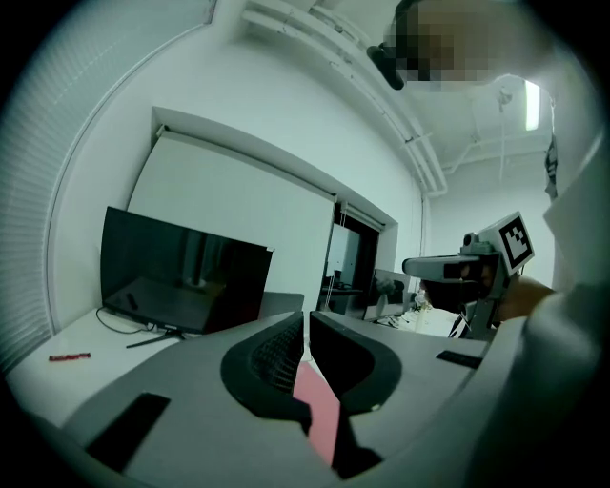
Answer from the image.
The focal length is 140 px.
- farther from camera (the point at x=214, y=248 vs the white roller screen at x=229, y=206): white roller screen at x=229, y=206
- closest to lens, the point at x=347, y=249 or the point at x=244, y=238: point at x=244, y=238
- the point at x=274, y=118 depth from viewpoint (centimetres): 72.0
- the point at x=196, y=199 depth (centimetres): 66.0
